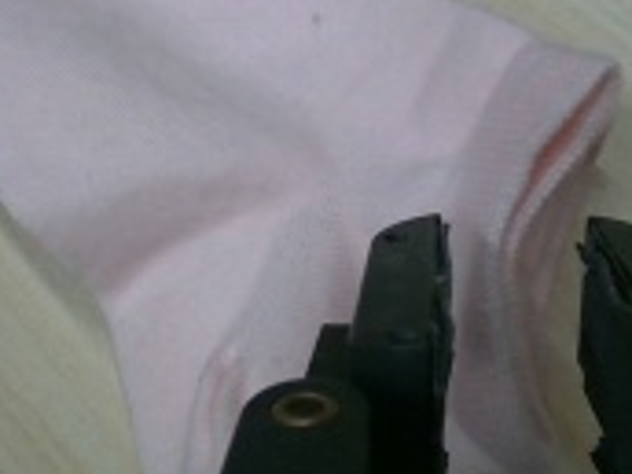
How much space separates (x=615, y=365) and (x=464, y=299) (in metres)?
0.030

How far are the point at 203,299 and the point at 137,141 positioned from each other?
3.0 cm

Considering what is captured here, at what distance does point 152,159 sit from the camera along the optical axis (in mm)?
136

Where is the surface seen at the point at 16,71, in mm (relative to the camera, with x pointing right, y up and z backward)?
(-52, 30, -152)

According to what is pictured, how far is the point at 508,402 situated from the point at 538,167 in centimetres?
3.2

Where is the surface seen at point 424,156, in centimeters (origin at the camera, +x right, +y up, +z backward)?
(1.7, 1.2, -12.0)

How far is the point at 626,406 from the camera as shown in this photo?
7.7 cm

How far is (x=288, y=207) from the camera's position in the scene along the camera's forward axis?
12.8 cm

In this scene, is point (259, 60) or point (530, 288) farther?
point (259, 60)

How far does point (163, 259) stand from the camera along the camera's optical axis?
13.6 centimetres

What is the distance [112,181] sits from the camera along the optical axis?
13.6cm

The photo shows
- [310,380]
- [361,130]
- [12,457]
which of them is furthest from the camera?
[12,457]

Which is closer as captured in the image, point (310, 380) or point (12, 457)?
point (310, 380)

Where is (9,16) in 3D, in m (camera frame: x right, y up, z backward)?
(-0.056, 0.041, -0.159)

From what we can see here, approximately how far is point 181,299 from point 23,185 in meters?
0.036

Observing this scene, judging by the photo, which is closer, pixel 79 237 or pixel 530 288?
pixel 530 288

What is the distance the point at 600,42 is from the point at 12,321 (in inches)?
4.86

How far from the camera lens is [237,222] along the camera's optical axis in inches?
5.17

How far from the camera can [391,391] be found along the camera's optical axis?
0.074 m

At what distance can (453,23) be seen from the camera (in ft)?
0.418

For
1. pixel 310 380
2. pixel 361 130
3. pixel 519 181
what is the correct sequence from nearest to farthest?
pixel 310 380 → pixel 519 181 → pixel 361 130

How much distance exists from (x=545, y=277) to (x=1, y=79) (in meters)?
0.102

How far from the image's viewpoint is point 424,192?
0.384 ft
